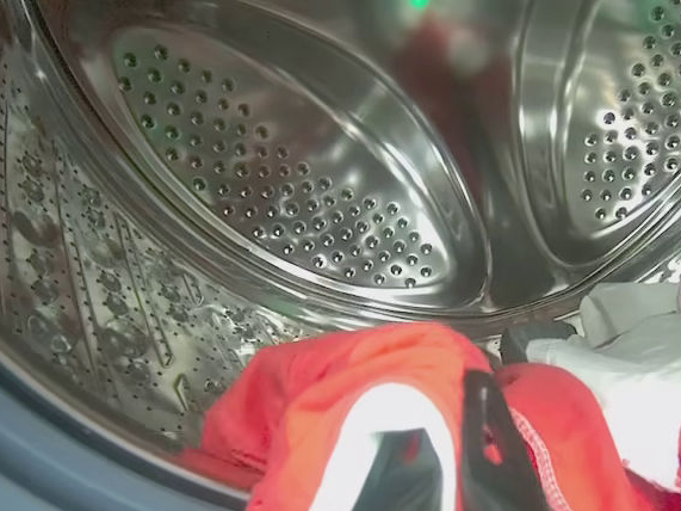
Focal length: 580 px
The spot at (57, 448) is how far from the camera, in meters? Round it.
approximately 0.19m

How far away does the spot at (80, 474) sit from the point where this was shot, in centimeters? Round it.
approximately 19cm

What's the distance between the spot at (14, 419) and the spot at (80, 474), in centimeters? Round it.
approximately 3cm

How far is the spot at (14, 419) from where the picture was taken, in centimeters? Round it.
approximately 19cm

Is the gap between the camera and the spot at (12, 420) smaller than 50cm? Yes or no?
yes

